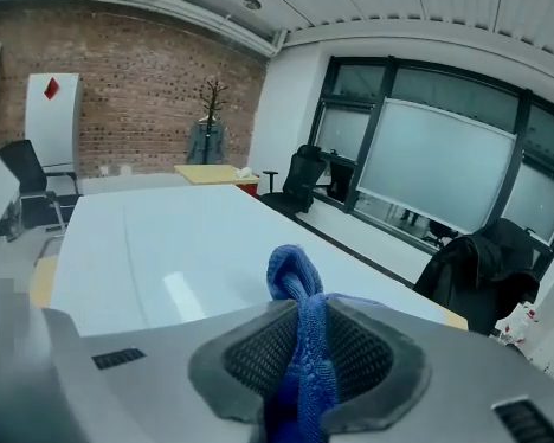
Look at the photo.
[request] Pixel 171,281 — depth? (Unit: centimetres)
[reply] About 14.6 centimetres.
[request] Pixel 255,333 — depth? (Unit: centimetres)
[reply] About 7.7 centimetres.
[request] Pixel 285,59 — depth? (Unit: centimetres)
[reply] About 239.0 centimetres.
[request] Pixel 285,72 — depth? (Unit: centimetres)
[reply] About 244.7 centimetres.
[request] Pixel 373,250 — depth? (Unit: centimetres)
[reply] About 214.9 centimetres.
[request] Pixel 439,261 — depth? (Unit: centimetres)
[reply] About 52.4 centimetres.
